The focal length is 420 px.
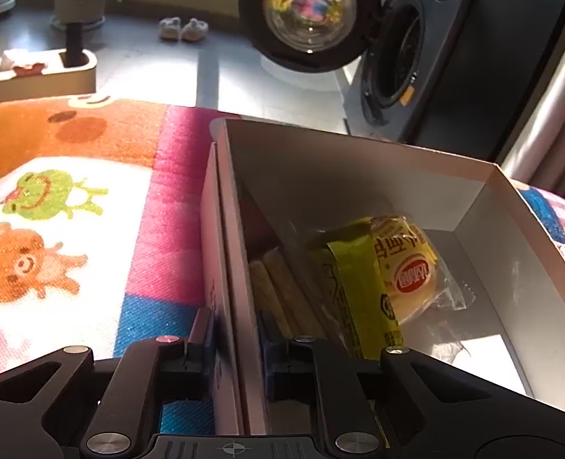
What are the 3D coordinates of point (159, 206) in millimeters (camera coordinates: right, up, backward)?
(-70, 13, -234)

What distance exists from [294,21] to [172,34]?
2.217 ft

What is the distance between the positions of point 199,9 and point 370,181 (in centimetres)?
210.6

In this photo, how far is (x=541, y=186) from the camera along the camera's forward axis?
620 millimetres

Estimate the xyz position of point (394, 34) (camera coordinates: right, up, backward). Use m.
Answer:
(0.380, 0.626, -1.236)

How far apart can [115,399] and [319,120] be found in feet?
5.18

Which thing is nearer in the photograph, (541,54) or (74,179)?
(74,179)

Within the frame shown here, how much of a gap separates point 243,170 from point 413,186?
112mm

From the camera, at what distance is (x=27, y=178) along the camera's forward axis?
0.23m

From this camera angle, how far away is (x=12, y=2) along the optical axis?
1.60 meters

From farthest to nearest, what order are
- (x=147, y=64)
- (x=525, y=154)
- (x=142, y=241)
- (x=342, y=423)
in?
(x=147, y=64) > (x=525, y=154) > (x=142, y=241) > (x=342, y=423)

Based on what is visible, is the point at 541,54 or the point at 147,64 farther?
the point at 147,64

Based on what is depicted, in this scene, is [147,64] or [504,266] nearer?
[504,266]

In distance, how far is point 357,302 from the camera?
17.4 cm

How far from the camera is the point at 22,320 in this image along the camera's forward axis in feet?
0.54

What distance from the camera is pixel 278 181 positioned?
0.774 ft

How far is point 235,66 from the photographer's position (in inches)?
67.25

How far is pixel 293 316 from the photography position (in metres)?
0.17

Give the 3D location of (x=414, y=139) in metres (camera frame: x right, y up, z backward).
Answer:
(0.353, 0.235, -1.064)

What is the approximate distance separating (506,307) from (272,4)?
140.1 cm

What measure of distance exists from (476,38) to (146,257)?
87.9 cm

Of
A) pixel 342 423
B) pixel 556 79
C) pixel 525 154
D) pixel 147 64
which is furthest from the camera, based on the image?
pixel 147 64

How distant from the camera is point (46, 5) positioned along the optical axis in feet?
5.75
